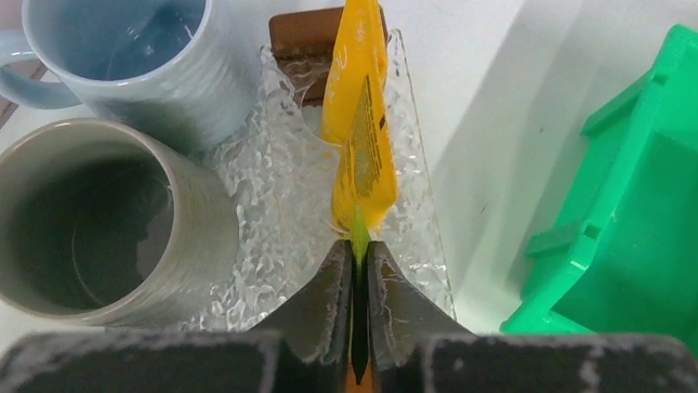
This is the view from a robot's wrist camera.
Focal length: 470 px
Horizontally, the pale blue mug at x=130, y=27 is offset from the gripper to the left.
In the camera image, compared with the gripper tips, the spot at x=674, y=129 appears higher.
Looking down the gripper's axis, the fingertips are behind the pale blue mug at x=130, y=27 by 18.3 centimeters.
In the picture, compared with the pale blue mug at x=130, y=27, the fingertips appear lower.
